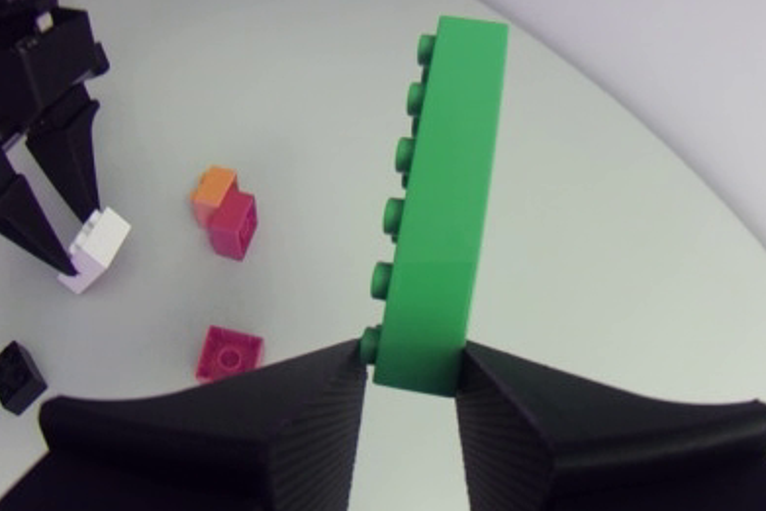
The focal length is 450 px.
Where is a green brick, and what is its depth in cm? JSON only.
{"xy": [443, 196], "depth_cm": 12.1}
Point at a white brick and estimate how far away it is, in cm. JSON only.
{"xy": [96, 243], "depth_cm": 19.5}
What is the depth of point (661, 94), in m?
0.480
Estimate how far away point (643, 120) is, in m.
0.515
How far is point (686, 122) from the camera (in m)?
0.469
